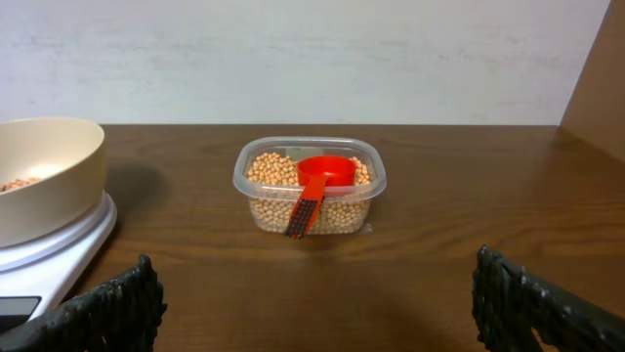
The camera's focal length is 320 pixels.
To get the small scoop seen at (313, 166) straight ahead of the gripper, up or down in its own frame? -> Shift down.
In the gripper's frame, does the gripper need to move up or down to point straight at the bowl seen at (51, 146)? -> You'd move down.
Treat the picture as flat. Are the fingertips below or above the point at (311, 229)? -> In the picture, the fingertips are below the point at (311, 229).
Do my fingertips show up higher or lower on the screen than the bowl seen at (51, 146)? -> In the 2D image, the fingertips appear lower than the bowl seen at (51, 146).
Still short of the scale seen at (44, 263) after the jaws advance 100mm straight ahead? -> Yep.
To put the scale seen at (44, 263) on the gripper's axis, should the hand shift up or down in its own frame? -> Shift down.
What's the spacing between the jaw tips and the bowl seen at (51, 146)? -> Close to 399mm.
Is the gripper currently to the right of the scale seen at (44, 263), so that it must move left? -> Yep.
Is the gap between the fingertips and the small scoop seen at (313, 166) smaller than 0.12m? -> Nope.
